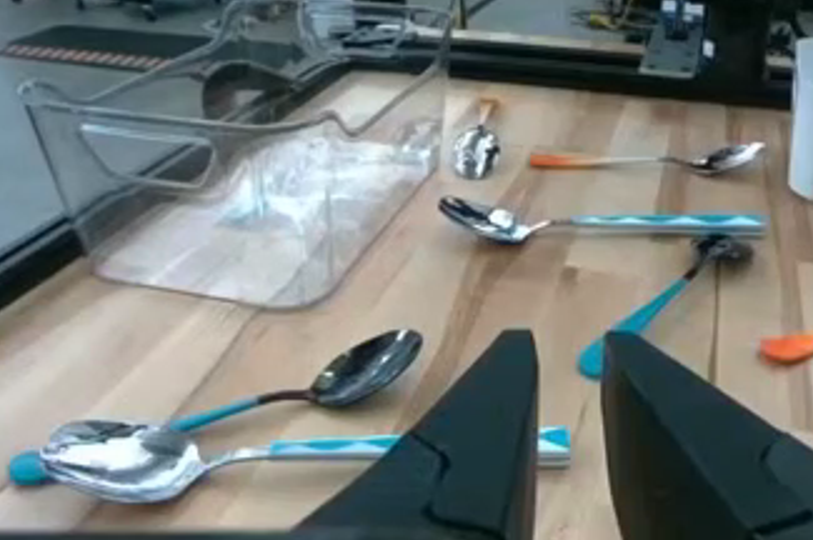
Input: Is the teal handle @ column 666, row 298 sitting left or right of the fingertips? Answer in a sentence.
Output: To bring the tool in line with the teal handle @ column 666, row 298, nudge it right.
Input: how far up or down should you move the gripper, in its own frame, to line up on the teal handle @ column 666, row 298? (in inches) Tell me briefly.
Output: It's 5.1 in down in the gripper's frame.
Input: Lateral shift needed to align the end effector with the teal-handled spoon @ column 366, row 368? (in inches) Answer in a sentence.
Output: Measured left/right from the fingertips, the teal-handled spoon @ column 366, row 368 sits 2.7 in to the left.
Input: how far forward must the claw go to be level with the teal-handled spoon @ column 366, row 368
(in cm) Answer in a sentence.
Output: Looking down the gripper's axis, the fingertips are behind the teal-handled spoon @ column 366, row 368 by 22.0 cm.
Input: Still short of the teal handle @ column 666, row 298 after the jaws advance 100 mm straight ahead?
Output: Yes
